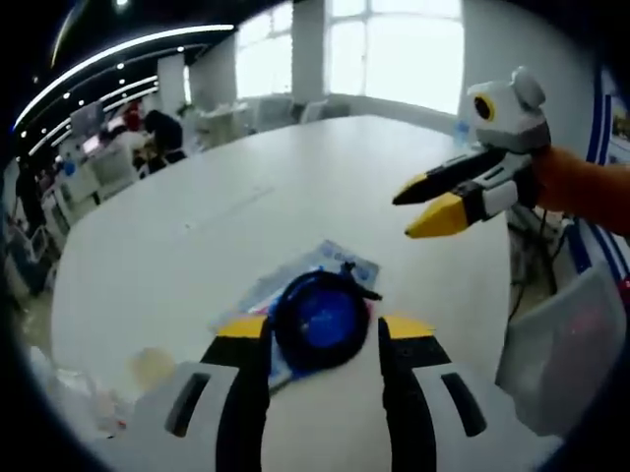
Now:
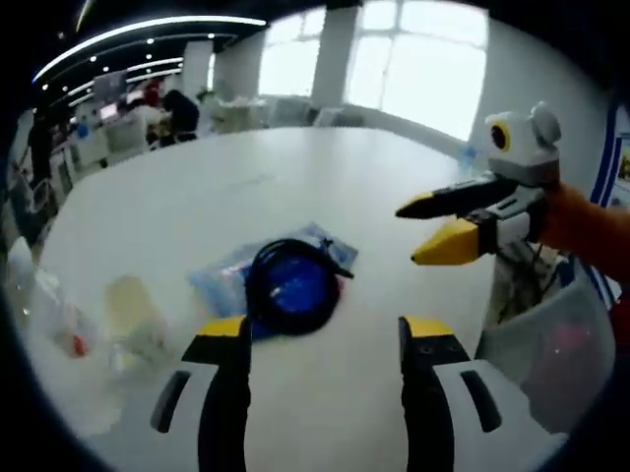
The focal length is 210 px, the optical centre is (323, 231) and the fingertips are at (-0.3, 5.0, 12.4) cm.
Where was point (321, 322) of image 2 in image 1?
[353, 351]
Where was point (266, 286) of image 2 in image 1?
[294, 322]
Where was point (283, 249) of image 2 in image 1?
[303, 277]
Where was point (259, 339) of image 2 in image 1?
[294, 379]
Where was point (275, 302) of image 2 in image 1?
[306, 338]
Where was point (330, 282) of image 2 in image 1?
[359, 309]
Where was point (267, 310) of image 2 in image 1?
[298, 347]
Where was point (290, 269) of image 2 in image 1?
[316, 300]
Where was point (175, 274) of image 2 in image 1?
[195, 324]
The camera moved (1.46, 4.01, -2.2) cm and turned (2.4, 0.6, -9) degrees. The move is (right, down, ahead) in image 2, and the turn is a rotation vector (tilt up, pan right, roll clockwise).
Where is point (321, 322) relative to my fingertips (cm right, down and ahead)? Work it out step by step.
Same point in image 1: (353, 351)
Lens distortion: too large to triangulate
Estimated depth ≈ 21.9 cm
Right of the camera ≈ -0.2 cm
Down from the camera ≈ 10.2 cm
Offset = (right, down, depth) - fingertips = (-0.2, 10.2, 21.9) - (-0.3, 5.0, 12.4) = (0.1, 5.2, 9.5) cm
Between the fingers? no
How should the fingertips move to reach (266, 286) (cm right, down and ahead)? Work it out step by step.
Same point in image 1: (294, 322)
Lens distortion: too large to triangulate
Estimated depth ≈ 21.5 cm
Right of the camera ≈ -6.2 cm
Down from the camera ≈ 6.0 cm
Offset = (right, down, depth) - fingertips = (-6.2, 6.0, 21.5) - (-0.3, 5.0, 12.4) = (-5.9, 1.0, 9.1) cm
Between the fingers? no
